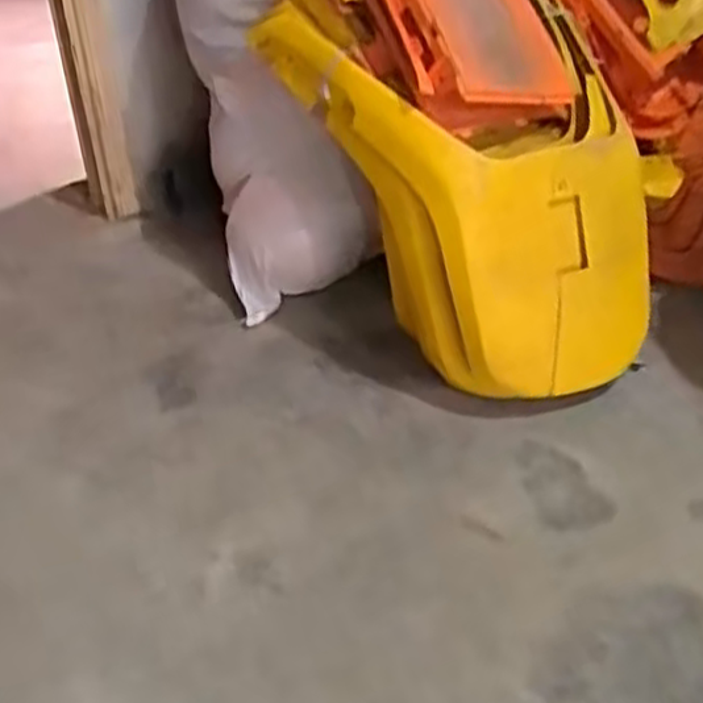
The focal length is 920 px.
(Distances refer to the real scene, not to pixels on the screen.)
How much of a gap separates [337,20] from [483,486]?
763mm

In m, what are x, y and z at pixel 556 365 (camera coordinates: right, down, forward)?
(0.300, 0.019, 1.374)

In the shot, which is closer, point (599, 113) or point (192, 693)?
point (192, 693)

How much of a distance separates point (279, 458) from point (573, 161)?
22.43 inches

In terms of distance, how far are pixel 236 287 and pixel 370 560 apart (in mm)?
681

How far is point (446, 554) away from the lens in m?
1.113

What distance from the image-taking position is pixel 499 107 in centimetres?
127.2

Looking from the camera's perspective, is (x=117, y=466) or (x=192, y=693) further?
(x=117, y=466)

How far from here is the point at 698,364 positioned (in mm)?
1395

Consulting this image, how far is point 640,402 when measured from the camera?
1.351m

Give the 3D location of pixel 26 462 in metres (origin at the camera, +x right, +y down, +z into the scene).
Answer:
(-0.477, 0.163, 1.339)

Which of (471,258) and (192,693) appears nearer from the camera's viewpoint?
(192,693)

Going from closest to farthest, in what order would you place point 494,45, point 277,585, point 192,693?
point 192,693, point 277,585, point 494,45

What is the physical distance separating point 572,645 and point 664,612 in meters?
0.110

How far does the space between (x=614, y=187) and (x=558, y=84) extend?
0.187 metres

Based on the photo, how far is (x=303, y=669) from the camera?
0.996 meters

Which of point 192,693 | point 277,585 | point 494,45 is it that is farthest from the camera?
point 494,45

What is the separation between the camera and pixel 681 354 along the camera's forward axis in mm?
1416

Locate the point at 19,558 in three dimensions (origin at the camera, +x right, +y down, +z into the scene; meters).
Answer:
(-0.423, 0.263, 1.165)

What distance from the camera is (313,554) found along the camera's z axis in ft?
3.693

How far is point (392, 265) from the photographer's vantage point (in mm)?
1454

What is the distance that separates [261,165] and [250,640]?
2.859ft

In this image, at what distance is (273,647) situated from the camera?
1016 millimetres
